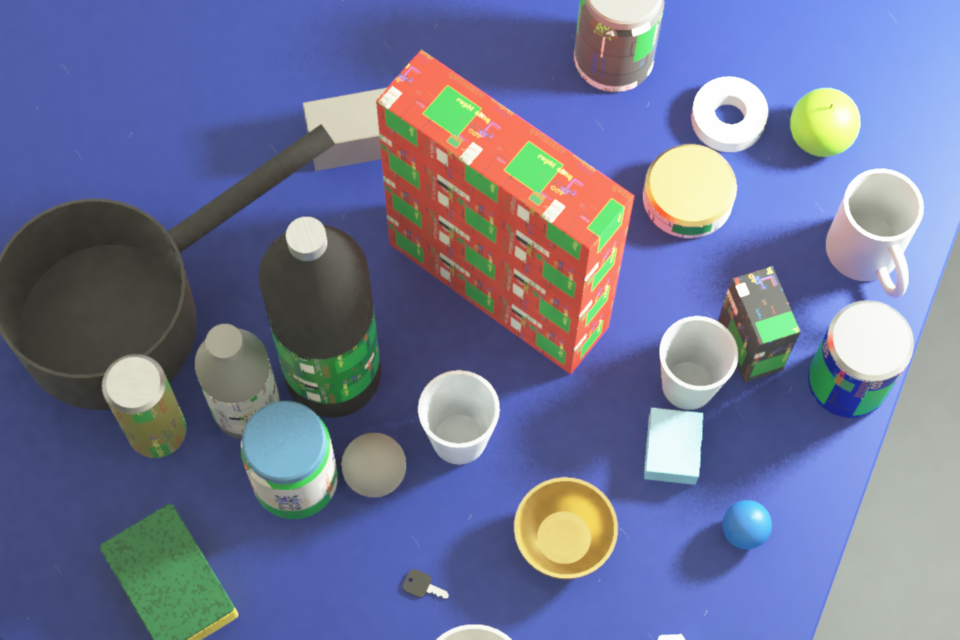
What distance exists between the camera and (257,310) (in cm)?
174.6

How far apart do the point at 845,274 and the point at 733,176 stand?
0.14m

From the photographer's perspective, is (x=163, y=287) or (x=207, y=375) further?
(x=163, y=287)

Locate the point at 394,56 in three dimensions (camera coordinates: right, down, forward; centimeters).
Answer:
(-8.3, -25.7, 184.3)

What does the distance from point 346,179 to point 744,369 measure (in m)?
0.42

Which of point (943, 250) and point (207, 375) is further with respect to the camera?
point (943, 250)

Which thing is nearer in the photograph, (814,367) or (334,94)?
(814,367)

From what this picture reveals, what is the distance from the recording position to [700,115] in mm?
1801

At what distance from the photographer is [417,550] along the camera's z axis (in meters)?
1.67

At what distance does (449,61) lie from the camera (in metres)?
1.84

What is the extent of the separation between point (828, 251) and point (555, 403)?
0.30m

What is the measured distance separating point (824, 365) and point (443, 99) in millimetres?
421

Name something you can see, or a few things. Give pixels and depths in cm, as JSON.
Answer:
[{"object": "mug", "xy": [879, 216], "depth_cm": 177.7}]

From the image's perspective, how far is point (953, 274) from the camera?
8.954ft

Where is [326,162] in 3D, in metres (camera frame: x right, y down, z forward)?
(-0.145, -0.149, 1.785)

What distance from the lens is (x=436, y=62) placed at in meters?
1.51

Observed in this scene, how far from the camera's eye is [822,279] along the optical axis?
176.1 cm

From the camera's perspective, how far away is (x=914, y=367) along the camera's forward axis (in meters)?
2.68
